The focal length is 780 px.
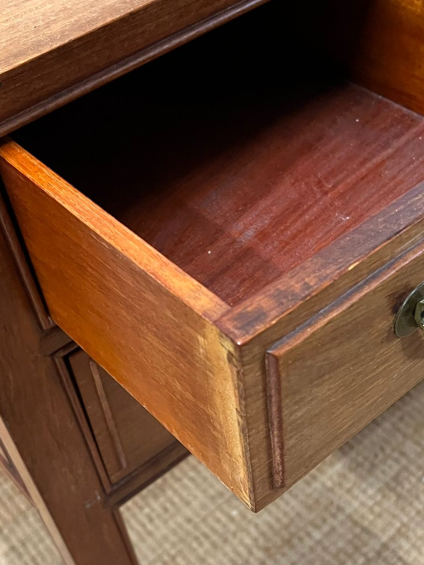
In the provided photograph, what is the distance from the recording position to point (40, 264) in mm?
373

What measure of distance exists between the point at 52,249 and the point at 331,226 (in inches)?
6.9

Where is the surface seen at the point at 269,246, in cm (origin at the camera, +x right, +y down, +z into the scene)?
(3, -2, 44)

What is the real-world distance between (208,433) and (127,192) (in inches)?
7.9

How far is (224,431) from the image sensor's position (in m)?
0.31

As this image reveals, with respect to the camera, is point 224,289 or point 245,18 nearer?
point 224,289

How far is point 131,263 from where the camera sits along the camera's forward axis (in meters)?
0.29

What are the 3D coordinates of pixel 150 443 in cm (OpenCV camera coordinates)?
(-4, 11, 54)

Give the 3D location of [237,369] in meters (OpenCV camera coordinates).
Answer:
(0.01, 0.03, 0.26)

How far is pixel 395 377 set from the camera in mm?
353

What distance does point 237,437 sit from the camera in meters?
0.30

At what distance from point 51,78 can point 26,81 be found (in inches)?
0.5

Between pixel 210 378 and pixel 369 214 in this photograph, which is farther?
pixel 369 214

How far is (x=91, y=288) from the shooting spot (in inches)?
13.3

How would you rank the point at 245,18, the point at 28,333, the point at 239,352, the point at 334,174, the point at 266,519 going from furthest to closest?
the point at 266,519
the point at 245,18
the point at 334,174
the point at 28,333
the point at 239,352

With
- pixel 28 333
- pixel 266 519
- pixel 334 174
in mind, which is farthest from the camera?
pixel 266 519

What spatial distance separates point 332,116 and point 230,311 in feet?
0.96

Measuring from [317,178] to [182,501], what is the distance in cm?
56

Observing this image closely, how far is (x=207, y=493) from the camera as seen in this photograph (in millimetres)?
926

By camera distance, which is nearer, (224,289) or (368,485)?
(224,289)

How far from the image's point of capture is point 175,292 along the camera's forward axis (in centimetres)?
27

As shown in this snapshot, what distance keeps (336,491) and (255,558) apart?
128 millimetres

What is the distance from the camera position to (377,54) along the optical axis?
0.52 metres
